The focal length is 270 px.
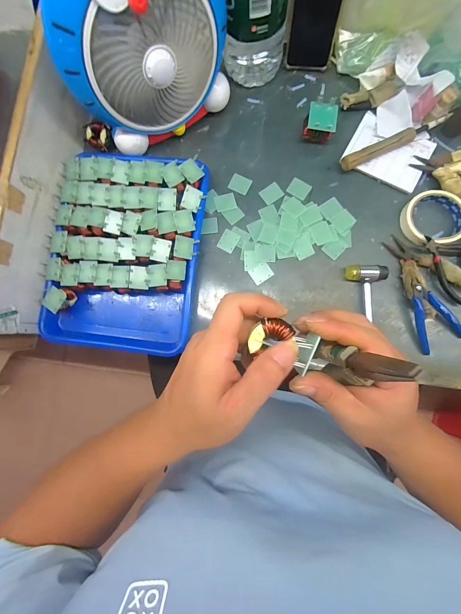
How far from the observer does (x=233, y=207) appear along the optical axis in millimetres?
479

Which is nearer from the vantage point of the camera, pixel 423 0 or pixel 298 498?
pixel 298 498

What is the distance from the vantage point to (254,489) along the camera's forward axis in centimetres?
26.0

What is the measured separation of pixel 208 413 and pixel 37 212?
42.9 centimetres

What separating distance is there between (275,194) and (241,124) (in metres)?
0.15

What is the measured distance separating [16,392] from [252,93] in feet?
5.09

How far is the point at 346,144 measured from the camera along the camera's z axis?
0.47m

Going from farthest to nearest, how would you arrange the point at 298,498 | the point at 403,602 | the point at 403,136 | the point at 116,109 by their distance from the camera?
the point at 403,136, the point at 116,109, the point at 298,498, the point at 403,602

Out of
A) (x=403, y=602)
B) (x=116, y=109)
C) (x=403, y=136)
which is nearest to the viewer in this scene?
(x=403, y=602)

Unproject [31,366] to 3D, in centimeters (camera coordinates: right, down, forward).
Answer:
(-94.1, 28.0, 128.6)

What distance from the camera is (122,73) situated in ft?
1.21

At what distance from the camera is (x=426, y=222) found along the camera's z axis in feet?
1.49

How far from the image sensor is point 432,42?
44.5cm

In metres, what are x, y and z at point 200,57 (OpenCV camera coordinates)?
(-0.044, -0.363, 0.395)

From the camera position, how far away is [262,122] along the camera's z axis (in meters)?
0.50

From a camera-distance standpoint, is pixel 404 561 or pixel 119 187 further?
pixel 119 187

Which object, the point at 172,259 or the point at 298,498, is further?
the point at 172,259

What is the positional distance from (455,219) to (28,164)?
67.1 cm

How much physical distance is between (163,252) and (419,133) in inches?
18.91

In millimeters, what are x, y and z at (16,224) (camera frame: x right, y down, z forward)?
(-309, -118, 393)

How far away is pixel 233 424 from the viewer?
7.74 inches

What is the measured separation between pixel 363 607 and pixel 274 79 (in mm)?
697

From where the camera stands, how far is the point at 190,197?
0.44 metres
